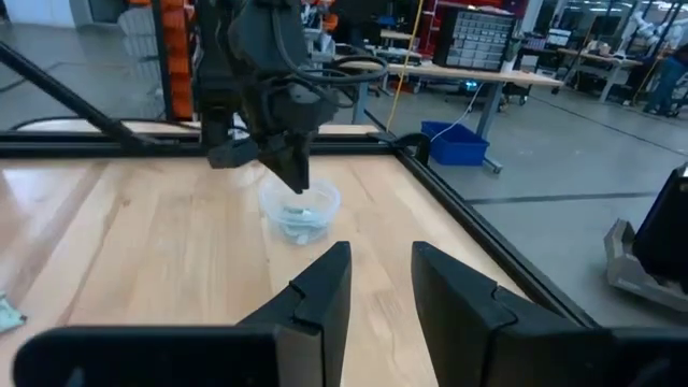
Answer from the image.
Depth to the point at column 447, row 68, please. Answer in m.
~2.59 m

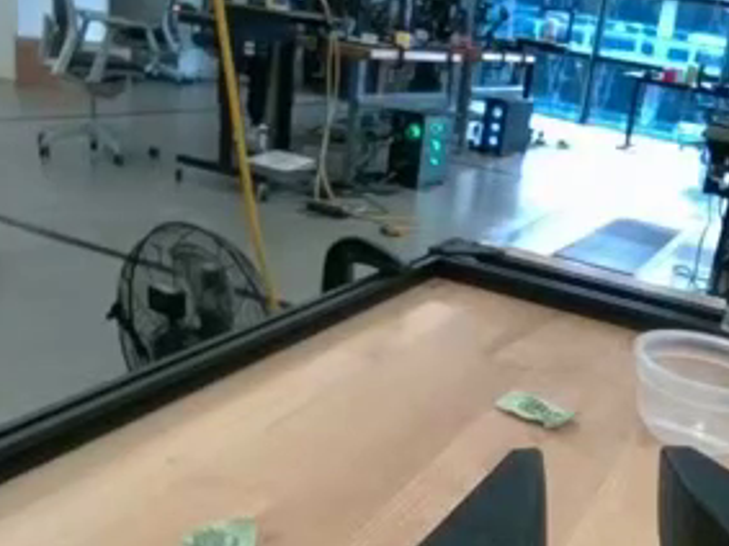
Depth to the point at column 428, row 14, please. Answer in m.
~5.06 m

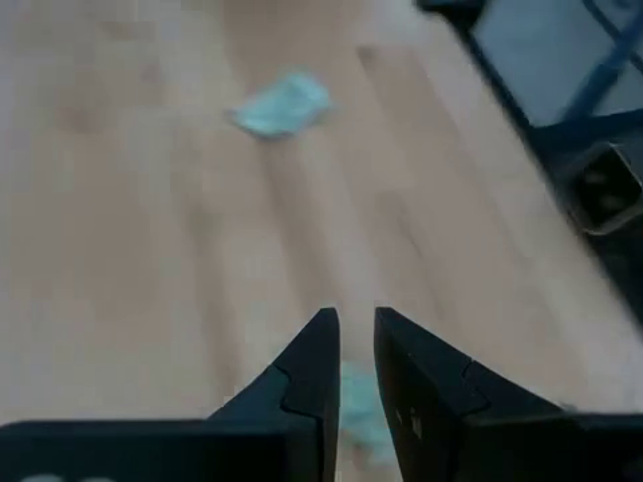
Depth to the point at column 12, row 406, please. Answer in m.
~0.18 m

